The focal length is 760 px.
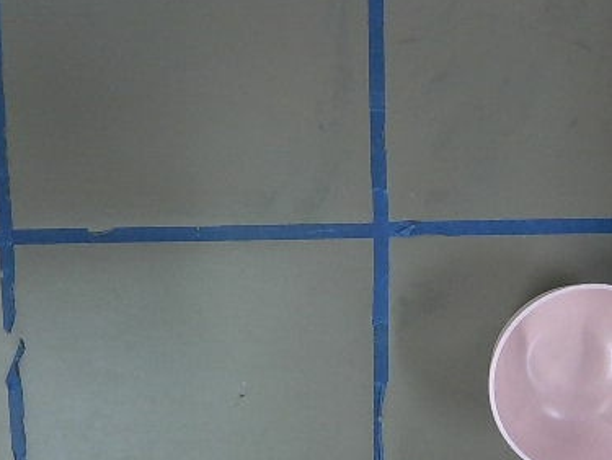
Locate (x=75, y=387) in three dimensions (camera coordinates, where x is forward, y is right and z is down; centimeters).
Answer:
(50.7, -15.2, 10.4)

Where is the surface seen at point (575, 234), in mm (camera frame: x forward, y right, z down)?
(477, 172, 3)

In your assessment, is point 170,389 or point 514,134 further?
point 170,389

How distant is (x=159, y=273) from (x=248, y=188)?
81mm

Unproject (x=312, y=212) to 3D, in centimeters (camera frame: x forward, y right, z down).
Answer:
(48.5, 0.4, -1.1)

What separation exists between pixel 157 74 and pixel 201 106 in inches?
1.33

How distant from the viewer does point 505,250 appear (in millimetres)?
481

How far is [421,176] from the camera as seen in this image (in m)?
0.478

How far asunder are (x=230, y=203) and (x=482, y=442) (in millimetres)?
229

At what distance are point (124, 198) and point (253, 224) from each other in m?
0.084

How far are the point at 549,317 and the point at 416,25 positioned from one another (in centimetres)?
20.3

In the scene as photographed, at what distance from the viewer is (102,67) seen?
0.483 metres

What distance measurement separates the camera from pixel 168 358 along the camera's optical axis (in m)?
0.501

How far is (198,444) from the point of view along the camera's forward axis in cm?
50.7

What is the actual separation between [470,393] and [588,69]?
0.220 metres

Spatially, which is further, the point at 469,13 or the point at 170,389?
the point at 170,389

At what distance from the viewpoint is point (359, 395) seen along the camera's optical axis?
497 mm

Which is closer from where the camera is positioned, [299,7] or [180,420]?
[299,7]

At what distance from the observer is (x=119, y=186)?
491mm

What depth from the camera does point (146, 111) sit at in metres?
0.485

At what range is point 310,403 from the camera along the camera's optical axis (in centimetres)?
49.9
